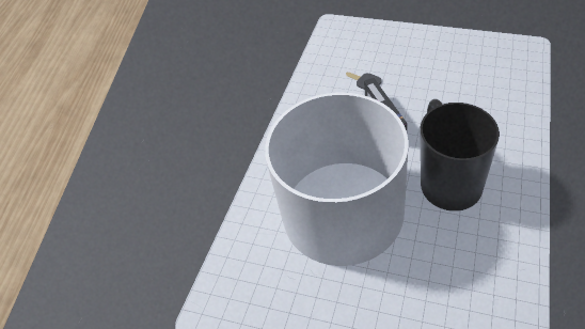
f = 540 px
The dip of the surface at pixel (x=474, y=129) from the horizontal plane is 87°.
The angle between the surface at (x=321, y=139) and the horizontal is 89°.
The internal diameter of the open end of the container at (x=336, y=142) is 5 inches.
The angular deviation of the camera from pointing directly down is 39°.
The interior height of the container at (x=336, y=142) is 4 inches.
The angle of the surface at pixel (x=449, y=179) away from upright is 3°.
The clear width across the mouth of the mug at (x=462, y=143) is 3 inches.
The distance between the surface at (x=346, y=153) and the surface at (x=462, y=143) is 5 inches.
